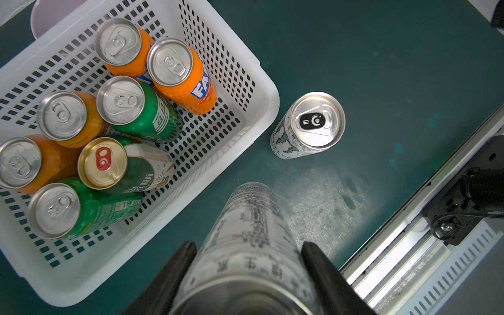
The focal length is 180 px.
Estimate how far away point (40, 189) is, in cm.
18.7
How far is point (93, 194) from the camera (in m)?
0.199
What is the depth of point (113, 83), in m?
0.203
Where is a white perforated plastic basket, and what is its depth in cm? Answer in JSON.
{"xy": [65, 268], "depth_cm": 21.5}
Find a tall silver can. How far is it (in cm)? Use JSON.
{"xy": [308, 130], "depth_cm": 17.2}
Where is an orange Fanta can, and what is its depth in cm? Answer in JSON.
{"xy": [179, 74], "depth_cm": 20.1}
